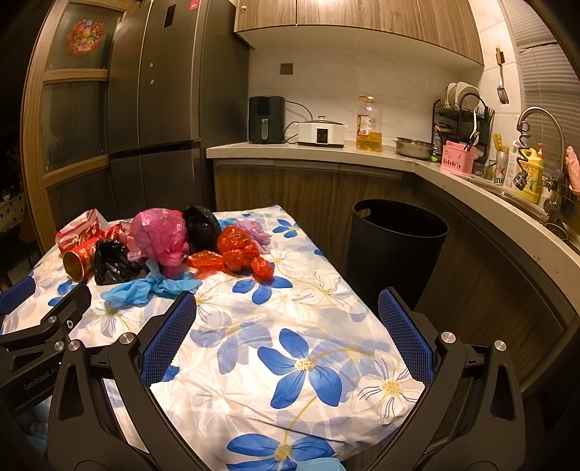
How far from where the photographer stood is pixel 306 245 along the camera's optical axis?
0.474m

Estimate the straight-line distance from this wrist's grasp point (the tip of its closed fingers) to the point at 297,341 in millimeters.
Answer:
148

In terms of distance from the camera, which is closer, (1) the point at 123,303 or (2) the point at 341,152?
(1) the point at 123,303

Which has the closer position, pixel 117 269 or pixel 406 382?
pixel 406 382

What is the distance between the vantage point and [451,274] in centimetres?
51.2

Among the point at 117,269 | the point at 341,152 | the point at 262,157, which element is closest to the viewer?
the point at 117,269

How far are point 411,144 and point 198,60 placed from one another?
3.991 ft

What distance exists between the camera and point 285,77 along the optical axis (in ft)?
4.086

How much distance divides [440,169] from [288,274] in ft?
2.561

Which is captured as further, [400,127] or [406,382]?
[400,127]

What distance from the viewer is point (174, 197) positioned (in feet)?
3.265

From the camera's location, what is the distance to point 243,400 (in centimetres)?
17.3

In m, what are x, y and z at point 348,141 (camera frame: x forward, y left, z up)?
(1.342, -0.406, 0.594)

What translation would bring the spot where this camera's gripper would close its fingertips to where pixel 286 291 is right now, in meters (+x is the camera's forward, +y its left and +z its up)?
(0.192, 0.002, -0.055)

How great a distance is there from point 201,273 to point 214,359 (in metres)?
0.159

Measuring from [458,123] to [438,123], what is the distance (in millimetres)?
157

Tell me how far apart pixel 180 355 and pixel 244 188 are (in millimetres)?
919

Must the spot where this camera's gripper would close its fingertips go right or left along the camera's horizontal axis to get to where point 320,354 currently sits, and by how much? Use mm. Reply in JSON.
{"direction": "right", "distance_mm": 37}

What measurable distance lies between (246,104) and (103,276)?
1.441 m

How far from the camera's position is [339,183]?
95.4 centimetres

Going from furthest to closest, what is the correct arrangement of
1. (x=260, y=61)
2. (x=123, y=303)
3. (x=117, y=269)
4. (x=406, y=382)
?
1. (x=260, y=61)
2. (x=117, y=269)
3. (x=123, y=303)
4. (x=406, y=382)

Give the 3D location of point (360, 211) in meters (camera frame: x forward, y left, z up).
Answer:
(0.553, -0.190, 0.049)

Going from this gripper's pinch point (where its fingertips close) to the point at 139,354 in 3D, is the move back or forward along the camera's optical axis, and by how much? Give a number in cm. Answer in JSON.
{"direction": "back", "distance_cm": 7.1}

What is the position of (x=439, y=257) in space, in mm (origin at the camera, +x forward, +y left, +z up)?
(601, -504, -90)

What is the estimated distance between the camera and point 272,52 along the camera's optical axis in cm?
117.2

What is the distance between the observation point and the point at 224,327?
0.838 feet

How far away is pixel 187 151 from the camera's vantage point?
2.897ft
